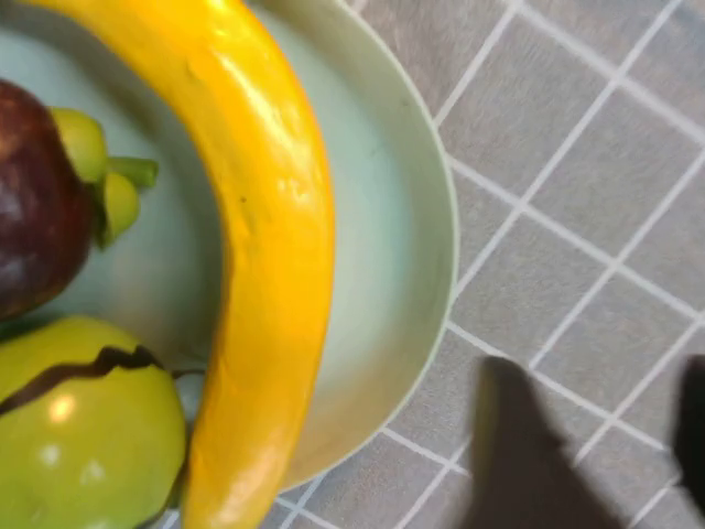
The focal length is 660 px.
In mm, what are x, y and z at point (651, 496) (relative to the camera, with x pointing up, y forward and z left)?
(-90, 270, -122)

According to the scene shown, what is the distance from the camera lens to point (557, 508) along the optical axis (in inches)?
2.59

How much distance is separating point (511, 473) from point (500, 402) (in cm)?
2.6

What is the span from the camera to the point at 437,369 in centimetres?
24.9

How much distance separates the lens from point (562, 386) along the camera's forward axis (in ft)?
0.827

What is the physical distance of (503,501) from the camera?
0.068 m

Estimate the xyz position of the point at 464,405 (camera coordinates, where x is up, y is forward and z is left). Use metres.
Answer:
(-0.050, 0.255, -0.044)

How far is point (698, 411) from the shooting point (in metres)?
0.102

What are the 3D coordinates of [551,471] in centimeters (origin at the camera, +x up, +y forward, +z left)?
(-2.2, 7.5, -2.3)

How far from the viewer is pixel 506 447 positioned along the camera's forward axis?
0.082 m

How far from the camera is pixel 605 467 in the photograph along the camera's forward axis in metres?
0.267

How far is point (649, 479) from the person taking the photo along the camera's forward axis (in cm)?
26.7

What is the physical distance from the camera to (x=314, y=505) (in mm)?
273

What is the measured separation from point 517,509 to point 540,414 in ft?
0.091
